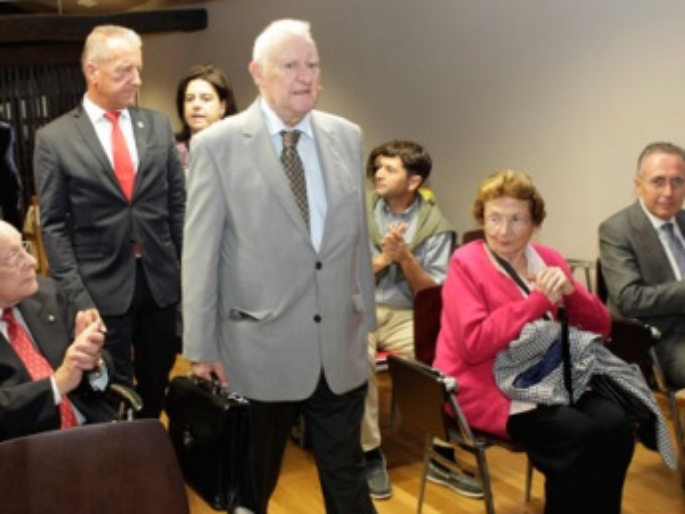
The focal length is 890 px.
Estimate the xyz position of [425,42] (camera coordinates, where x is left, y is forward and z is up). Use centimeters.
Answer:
(-54, 587, 141)

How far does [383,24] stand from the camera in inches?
247

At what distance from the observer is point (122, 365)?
3.13 meters

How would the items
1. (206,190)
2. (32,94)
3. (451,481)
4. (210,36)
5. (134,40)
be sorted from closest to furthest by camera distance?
(206,190) < (134,40) < (451,481) < (210,36) < (32,94)

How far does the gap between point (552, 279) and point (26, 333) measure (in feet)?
5.09

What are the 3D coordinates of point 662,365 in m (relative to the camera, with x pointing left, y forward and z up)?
(-1.19, 3.50, -0.40)

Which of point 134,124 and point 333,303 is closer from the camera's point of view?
point 333,303

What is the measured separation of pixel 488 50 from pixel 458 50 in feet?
0.93

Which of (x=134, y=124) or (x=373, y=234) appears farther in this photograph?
(x=373, y=234)

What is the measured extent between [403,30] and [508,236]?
3.50m

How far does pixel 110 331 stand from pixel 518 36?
3097mm

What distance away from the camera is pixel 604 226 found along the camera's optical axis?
3584mm

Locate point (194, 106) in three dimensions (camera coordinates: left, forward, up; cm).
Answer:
(67, 392, 68)

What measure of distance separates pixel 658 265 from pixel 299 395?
1745 millimetres

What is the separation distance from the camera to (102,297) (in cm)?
308

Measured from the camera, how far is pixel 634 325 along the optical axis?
3.33 metres

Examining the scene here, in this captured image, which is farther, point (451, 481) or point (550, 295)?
point (451, 481)

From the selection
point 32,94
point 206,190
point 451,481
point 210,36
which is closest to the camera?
point 206,190

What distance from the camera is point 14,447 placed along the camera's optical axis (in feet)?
6.04

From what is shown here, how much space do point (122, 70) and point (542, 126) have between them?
277 centimetres

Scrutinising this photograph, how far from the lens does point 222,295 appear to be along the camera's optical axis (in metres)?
2.46

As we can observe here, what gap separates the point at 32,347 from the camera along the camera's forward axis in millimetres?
2384

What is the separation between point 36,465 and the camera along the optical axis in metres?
1.87
